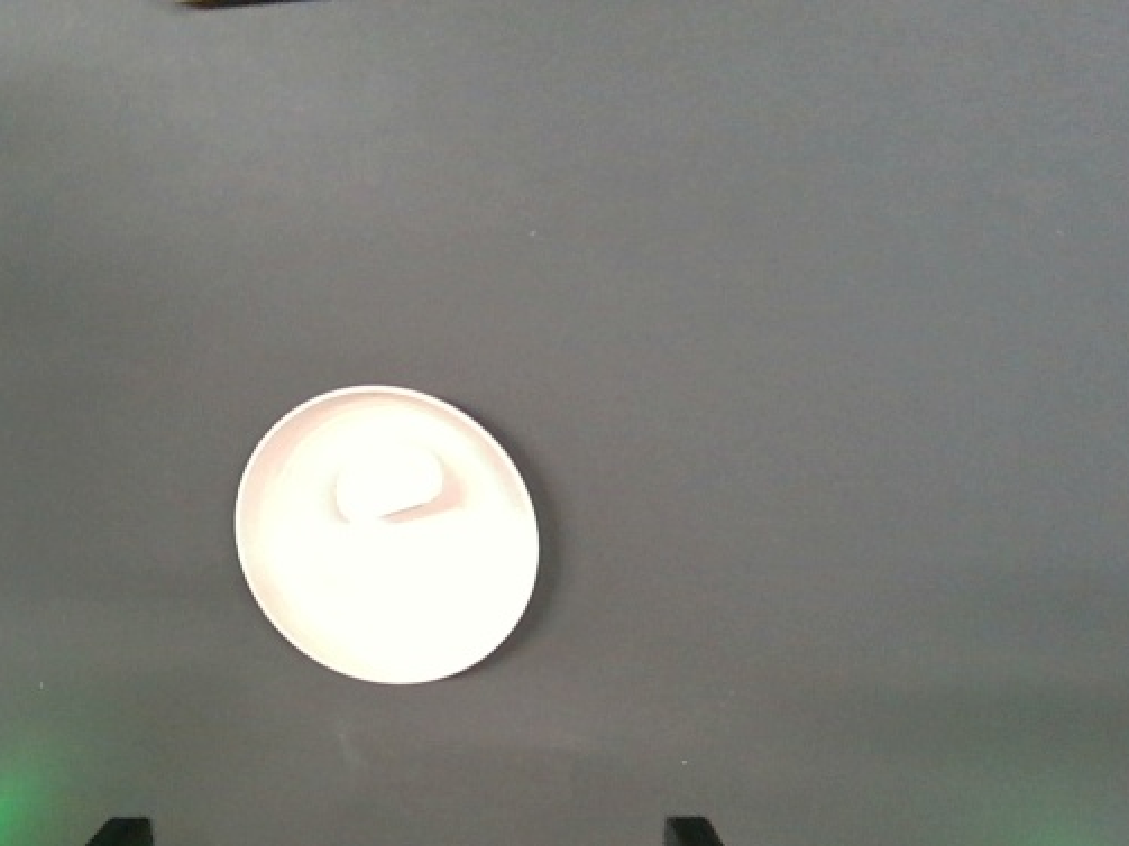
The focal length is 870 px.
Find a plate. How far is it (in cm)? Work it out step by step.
Location: (402, 593)
Opposite edges: (236, 535), (537, 535)
Size in the image = 537 - 236 = 301 px
Physical size ≈ 19.1 cm
Depth = focal length · physical size / size in the image = 870 · 19.1 / 301 = 55.2 cm
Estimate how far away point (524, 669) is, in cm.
58.0
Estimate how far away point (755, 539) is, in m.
0.530
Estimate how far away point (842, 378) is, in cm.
49.4
